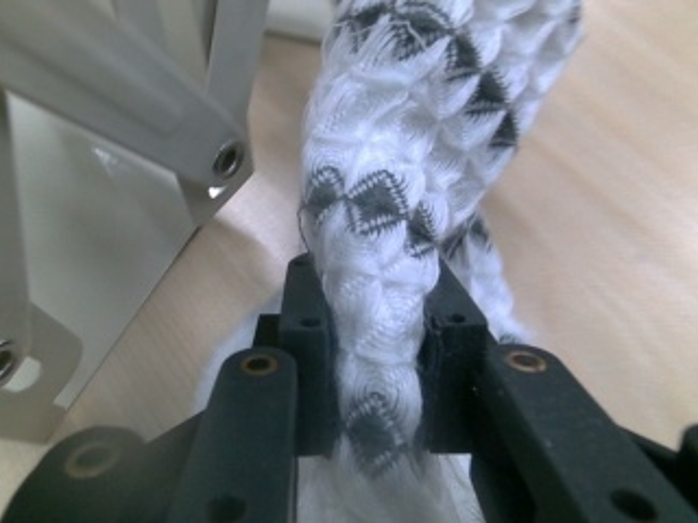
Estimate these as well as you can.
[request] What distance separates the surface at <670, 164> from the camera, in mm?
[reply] I'd estimate 162 mm.
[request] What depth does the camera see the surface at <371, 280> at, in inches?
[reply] I'd say 3.0 in.
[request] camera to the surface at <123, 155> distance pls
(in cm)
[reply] I'd say 14.0 cm.
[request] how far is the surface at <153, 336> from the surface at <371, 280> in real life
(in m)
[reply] They're about 0.069 m apart.
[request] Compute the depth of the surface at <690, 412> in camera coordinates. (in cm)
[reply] Somewhere near 12.4 cm.
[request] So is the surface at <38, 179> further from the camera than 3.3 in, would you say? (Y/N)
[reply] Y
